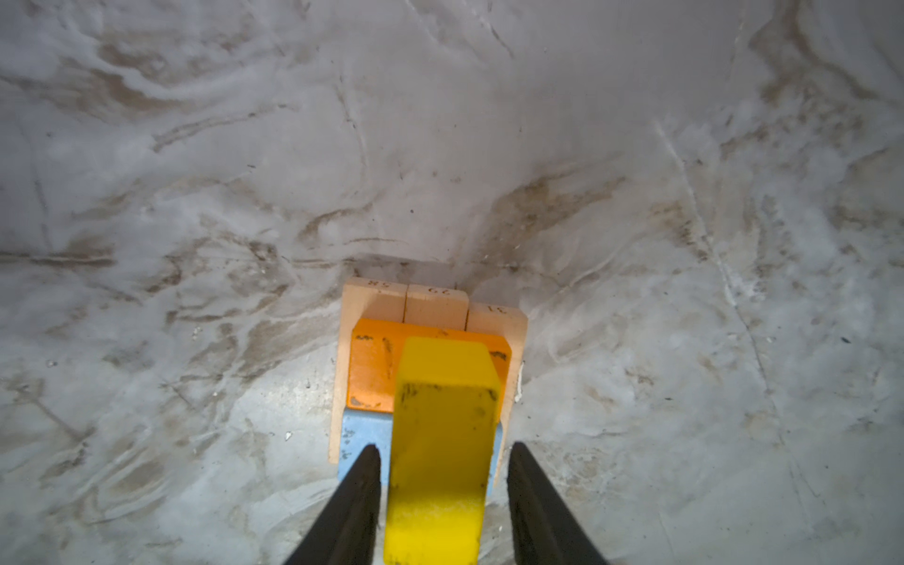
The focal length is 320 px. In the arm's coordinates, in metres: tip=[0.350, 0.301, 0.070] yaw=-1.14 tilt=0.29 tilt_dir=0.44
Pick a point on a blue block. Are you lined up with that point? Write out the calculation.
Blue block: pixel (365, 426)
Spot straight below the gripper: (441, 464)
Offset right in the picture ≈ -0.028 m
Offset up in the picture ≈ -0.004 m
Picture right, in the arm's axes = (cos(yaw), sin(yaw)) = (cos(-1.14), sin(-1.14)) = (0.418, -0.909)
Picture up, in the arm's axes = (-sin(yaw), cos(yaw)) = (0.909, 0.418)
Move = offset right * picture right + offset up * picture up = -0.028 * (0.418, -0.909) + (-0.004) * (0.909, 0.418) = (-0.015, 0.024) m
Goal = tip + move = (0.350, 0.301) + (-0.015, 0.024) = (0.335, 0.325) m
Length of the move = sqrt((-0.015)^2 + 0.024^2) = 0.028 m
Lined up (within 0.02 m)? 0.028 >= 0.02, so no
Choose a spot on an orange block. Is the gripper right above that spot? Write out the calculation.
Orange block: pixel (378, 338)
Spot straight below the gripper: (441, 464)
Offset right in the picture ≈ -0.022 m
Offset up in the picture ≈ 0.028 m
Picture right, in the arm's axes = (cos(yaw), sin(yaw)) = (cos(-1.14), sin(-1.14)) = (0.418, -0.909)
Picture up, in the arm's axes = (-sin(yaw), cos(yaw)) = (0.909, 0.418)
Move = offset right * picture right + offset up * picture up = -0.022 * (0.418, -0.909) + 0.028 * (0.909, 0.418) = (0.016, 0.032) m
Goal = tip + move = (0.350, 0.301) + (0.016, 0.032) = (0.366, 0.333) m
Length of the move = sqrt(0.016^2 + 0.032^2) = 0.036 m
Lined up (within 0.02 m)? 0.036 >= 0.02, so no
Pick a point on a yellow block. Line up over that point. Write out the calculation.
Yellow block: pixel (447, 379)
Spot straight below the gripper: (441, 464)
Offset right in the picture ≈ 0.001 m
Offset up in the picture ≈ 0.027 m
Picture right, in the arm's axes = (cos(yaw), sin(yaw)) = (cos(-1.14), sin(-1.14)) = (0.418, -0.909)
Picture up, in the arm's axes = (-sin(yaw), cos(yaw)) = (0.909, 0.418)
Move = offset right * picture right + offset up * picture up = 0.001 * (0.418, -0.909) + 0.027 * (0.909, 0.418) = (0.025, 0.010) m
Goal = tip + move = (0.350, 0.301) + (0.025, 0.010) = (0.375, 0.311) m
Length of the move = sqrt(0.025^2 + 0.010^2) = 0.027 m
Already lined up (within 0.02 m)? 0.027 >= 0.02, so no
